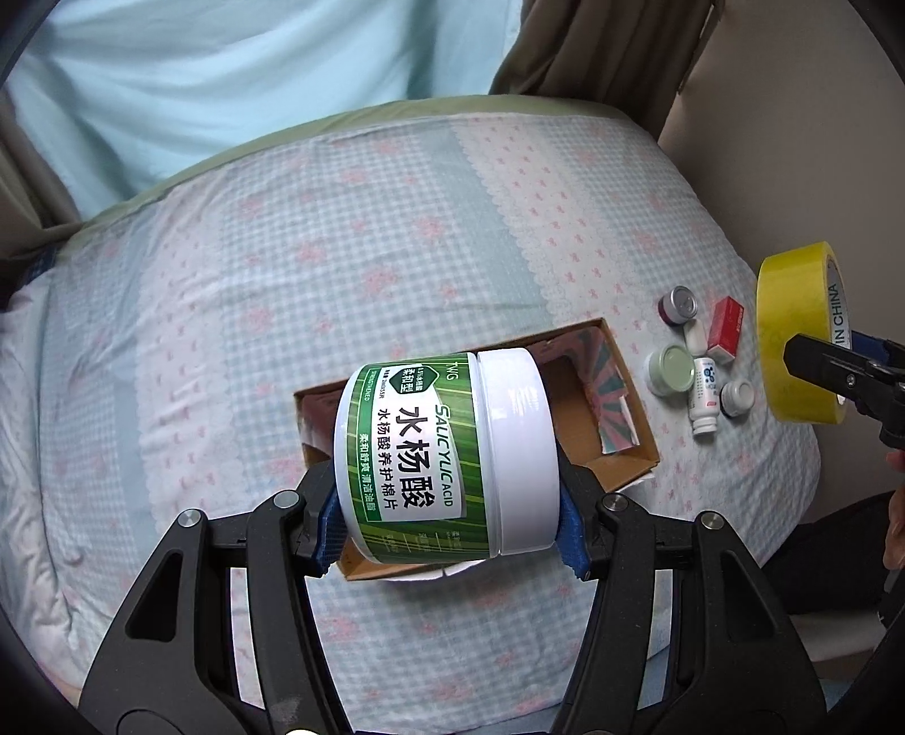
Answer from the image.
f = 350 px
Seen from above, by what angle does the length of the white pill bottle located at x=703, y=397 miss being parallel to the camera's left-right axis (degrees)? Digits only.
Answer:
87
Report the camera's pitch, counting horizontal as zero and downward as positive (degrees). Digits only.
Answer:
73
